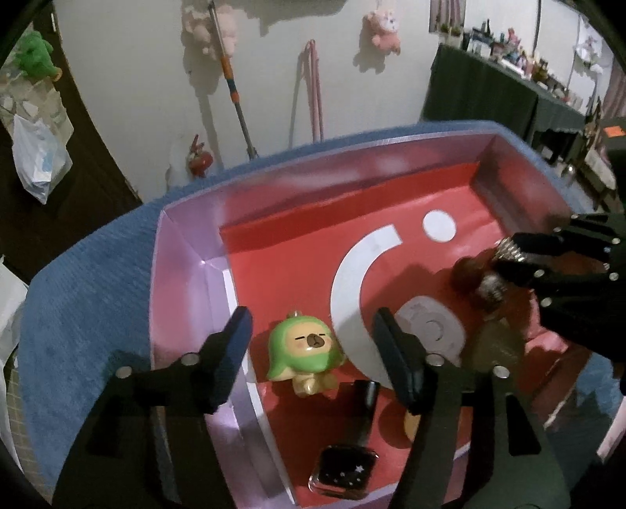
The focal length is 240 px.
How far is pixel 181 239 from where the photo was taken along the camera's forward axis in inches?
6.09

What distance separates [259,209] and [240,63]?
39.97 inches

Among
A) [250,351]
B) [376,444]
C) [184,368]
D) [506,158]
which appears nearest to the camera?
[184,368]

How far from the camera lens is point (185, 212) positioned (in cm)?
14.6

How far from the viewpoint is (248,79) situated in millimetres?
851

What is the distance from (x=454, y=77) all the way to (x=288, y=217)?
4.620 ft

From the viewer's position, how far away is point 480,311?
145 millimetres

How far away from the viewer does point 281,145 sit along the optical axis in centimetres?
119.9

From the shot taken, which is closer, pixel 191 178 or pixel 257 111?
pixel 257 111

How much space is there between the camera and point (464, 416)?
109 mm

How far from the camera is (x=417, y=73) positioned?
3.301ft

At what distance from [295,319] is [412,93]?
1515mm

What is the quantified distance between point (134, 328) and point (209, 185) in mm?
175

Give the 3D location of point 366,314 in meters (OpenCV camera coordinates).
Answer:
(0.038, 0.045, 0.160)

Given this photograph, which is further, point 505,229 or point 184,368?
point 505,229

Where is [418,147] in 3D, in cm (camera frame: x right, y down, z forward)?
(8.5, -8.1, 16.6)

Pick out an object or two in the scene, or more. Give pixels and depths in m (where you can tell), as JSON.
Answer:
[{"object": "box", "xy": [183, 274], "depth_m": 0.146}, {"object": "black watch", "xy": [344, 472]}, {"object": "green-hooded capybara figurine", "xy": [303, 354], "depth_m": 0.116}]

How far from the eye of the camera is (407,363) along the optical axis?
0.072 meters
